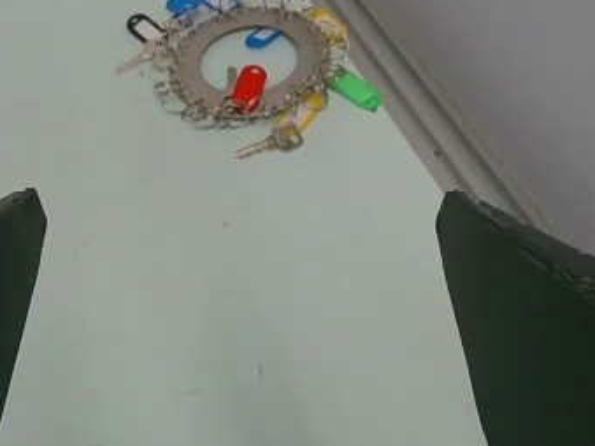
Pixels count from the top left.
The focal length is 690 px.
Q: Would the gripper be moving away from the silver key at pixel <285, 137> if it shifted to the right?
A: nope
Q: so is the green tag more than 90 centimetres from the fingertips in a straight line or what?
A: nope
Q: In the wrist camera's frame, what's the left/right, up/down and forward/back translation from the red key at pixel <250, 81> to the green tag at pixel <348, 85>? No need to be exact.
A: right: 8 centimetres / down: 0 centimetres / back: 1 centimetre
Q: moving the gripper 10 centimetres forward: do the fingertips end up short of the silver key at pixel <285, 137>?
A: yep
